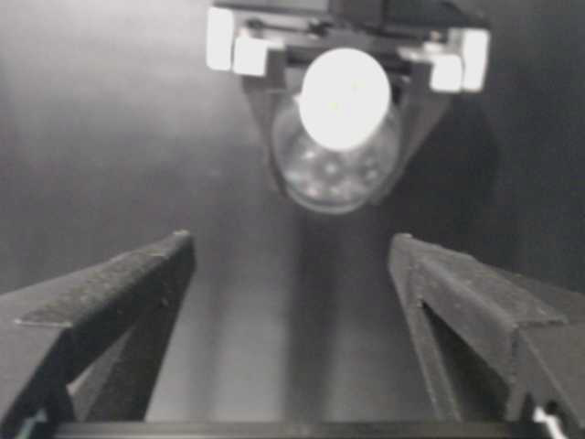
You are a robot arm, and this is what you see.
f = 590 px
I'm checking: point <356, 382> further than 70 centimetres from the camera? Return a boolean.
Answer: False
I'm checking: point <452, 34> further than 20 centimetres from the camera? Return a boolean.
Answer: True
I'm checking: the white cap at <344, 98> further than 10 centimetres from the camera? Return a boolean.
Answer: True
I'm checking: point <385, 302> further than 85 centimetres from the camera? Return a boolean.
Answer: False
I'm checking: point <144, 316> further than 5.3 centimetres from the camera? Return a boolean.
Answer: True
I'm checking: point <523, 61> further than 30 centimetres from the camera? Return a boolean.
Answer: True
